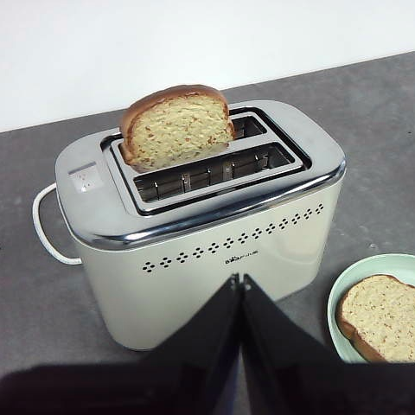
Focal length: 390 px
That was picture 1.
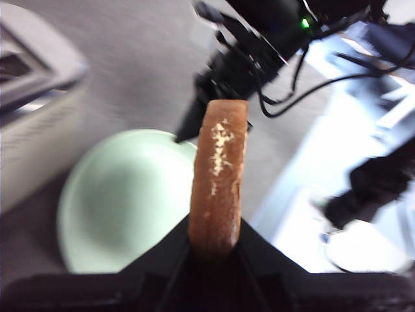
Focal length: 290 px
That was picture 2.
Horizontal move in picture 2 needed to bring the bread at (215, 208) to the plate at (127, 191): left.
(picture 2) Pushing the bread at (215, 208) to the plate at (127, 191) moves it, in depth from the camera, farther
